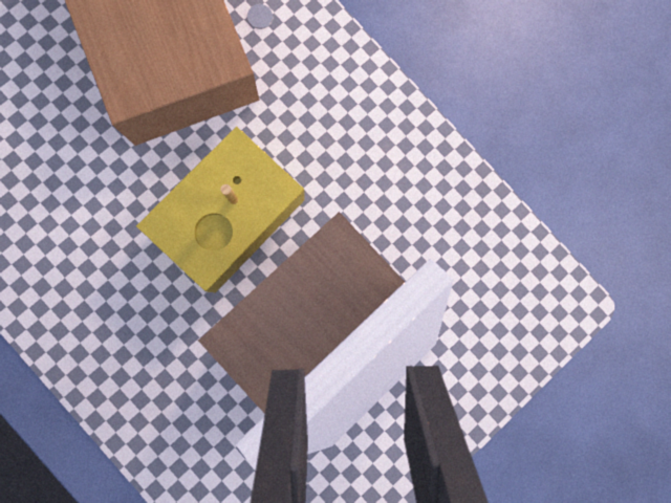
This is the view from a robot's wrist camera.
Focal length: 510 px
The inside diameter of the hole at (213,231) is 2.7 centimetres.
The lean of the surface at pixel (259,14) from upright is 90 deg.
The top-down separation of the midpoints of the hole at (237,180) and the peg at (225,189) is 1.5 centimetres.
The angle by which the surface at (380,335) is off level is 17 deg.
